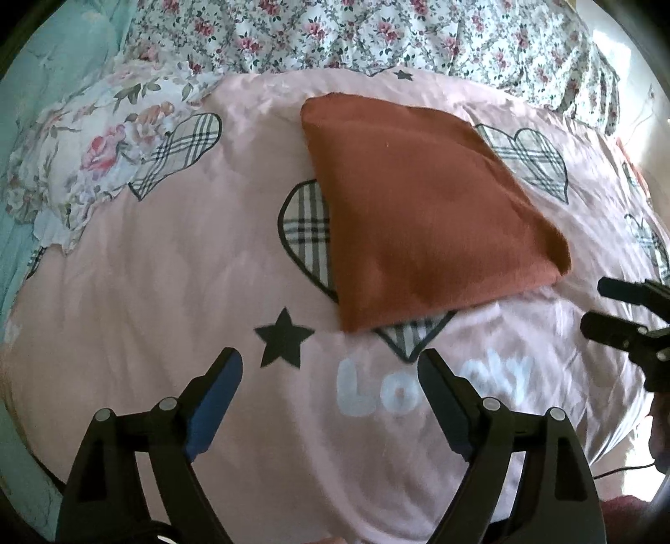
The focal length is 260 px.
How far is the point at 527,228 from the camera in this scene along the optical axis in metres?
0.218

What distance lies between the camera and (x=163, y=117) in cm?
35.4

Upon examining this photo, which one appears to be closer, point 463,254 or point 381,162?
point 463,254

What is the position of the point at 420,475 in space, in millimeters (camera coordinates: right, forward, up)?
(65, 138, -140)

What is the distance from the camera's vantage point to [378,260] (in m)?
0.201

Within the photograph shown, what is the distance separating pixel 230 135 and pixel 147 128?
0.201 m

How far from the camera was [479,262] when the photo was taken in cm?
19.8

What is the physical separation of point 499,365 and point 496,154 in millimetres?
261

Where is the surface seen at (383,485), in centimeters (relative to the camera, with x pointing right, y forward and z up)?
(3.7, 13.7, -14.4)

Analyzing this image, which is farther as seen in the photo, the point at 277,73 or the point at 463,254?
the point at 277,73

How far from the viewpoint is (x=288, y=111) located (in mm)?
354

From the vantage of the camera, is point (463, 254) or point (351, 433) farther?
point (463, 254)

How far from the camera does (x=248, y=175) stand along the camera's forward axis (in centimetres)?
29.4

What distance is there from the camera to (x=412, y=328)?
19.8 centimetres

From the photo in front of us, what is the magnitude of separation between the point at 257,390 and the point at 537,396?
0.239 metres

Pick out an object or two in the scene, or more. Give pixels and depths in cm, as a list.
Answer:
- rust-brown fuzzy garment (418,201): 22.3 cm
- pink duvet (167,272): 22.6 cm

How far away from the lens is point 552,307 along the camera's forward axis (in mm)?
195

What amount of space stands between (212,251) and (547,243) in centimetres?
35.6
